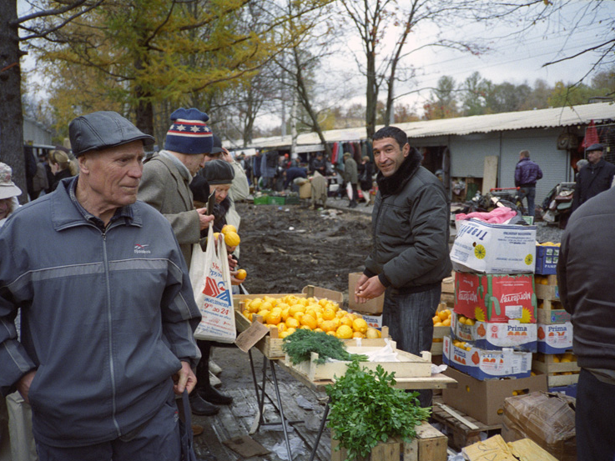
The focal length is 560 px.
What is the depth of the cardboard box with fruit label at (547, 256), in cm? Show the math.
Opposite edges: (547, 241), (547, 275)
Physical size ≈ 26.1 cm
Apparent size = 275 − 241 = 34 px
Depth = focal length × physical size / apparent size = 560 × 26.1 / 34 = 429.9 cm
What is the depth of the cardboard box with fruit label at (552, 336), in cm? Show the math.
Opposite edges: (537, 337), (572, 337)
Physical size ≈ 27.9 cm
Apparent size = 572 − 537 = 35 px
Depth = focal length × physical size / apparent size = 560 × 27.9 / 35 = 446.4 cm
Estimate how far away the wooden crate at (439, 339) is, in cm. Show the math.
Opposite edges: (442, 326), (438, 355)
Physical size ≈ 26.2 cm
Apparent size = √((442 − 438)² + (355 − 326)²) = 29 px
Depth = focal length × physical size / apparent size = 560 × 26.2 / 29 = 505.9 cm
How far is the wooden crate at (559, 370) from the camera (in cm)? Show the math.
Opposite edges: (532, 368), (580, 368)
Physical size ≈ 38.0 cm
Apparent size = 580 − 532 = 48 px
Depth = focal length × physical size / apparent size = 560 × 38.0 / 48 = 443.3 cm
